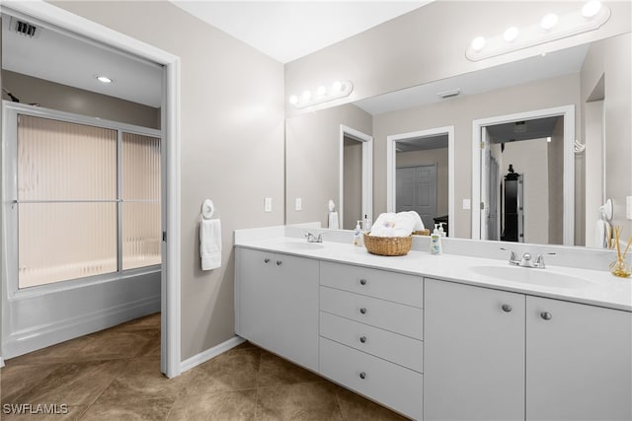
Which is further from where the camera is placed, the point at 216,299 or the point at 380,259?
the point at 216,299

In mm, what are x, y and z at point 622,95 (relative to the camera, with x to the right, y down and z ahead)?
(1371, -516, 1298)

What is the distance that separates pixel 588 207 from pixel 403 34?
1.49 m

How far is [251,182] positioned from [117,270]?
172 cm

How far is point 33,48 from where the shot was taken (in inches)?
88.8

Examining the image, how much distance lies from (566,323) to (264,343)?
67.5 inches

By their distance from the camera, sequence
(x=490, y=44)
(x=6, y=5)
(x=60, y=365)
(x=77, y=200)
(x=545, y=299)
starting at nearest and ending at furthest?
(x=545, y=299)
(x=6, y=5)
(x=490, y=44)
(x=60, y=365)
(x=77, y=200)

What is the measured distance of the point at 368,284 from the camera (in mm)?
1493

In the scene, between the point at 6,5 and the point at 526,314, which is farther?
the point at 6,5

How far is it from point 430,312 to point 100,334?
2754mm

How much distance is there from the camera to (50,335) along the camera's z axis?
230 cm

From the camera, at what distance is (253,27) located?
6.89ft

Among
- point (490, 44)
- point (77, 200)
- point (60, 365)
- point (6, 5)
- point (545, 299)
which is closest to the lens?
point (545, 299)

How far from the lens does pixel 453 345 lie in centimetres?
124

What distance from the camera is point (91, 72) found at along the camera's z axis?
2.66 m

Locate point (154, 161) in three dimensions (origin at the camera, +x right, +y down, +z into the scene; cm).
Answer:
(-180, -55, 324)

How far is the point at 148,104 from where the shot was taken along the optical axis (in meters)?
3.54

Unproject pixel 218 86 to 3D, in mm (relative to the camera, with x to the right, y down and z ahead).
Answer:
(-713, -911, 2127)

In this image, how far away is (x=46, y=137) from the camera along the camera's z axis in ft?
8.03

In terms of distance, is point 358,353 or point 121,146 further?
point 121,146

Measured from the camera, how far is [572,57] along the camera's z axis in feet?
4.69

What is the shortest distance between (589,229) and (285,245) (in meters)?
1.77

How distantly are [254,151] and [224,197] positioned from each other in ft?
1.57
